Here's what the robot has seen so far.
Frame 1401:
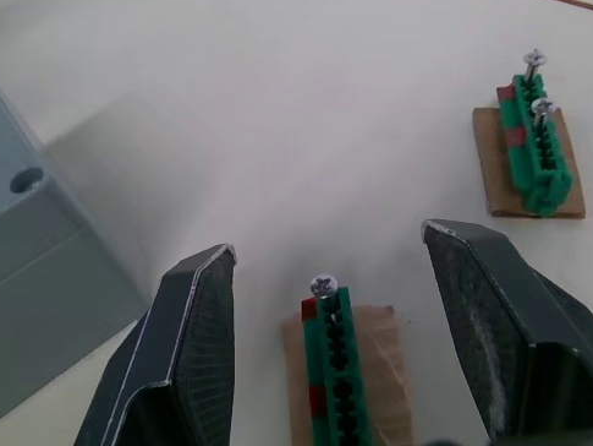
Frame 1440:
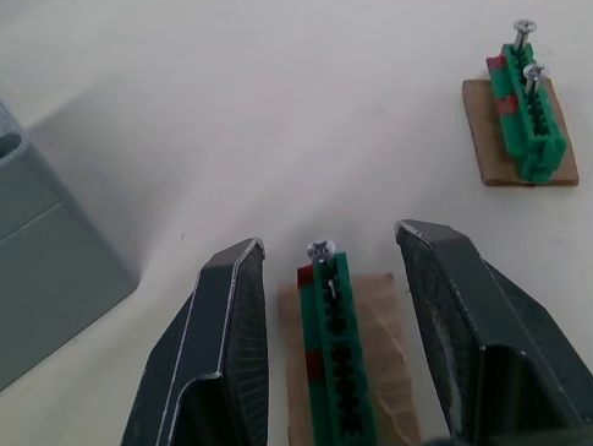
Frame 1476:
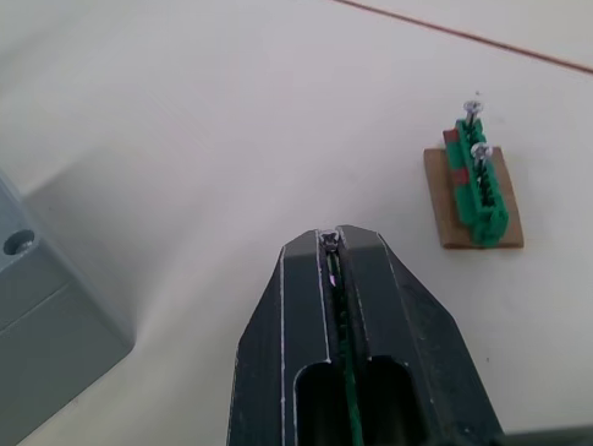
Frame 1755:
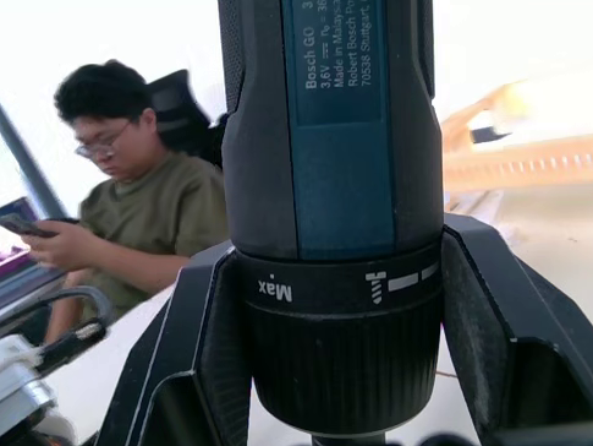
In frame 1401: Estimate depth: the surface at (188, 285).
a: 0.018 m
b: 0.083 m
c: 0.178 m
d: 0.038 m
b
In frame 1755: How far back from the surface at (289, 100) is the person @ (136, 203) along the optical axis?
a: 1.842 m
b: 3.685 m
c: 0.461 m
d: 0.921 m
d
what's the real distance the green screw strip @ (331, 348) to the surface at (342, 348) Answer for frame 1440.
0.003 m.
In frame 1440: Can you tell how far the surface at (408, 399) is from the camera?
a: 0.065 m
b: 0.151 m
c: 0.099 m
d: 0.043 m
c
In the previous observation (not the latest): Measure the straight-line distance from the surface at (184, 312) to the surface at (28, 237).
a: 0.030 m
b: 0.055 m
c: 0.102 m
b
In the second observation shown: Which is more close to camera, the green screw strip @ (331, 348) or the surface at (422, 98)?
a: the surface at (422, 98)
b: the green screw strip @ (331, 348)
b
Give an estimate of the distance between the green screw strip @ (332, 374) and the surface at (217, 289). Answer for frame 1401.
0.030 m.
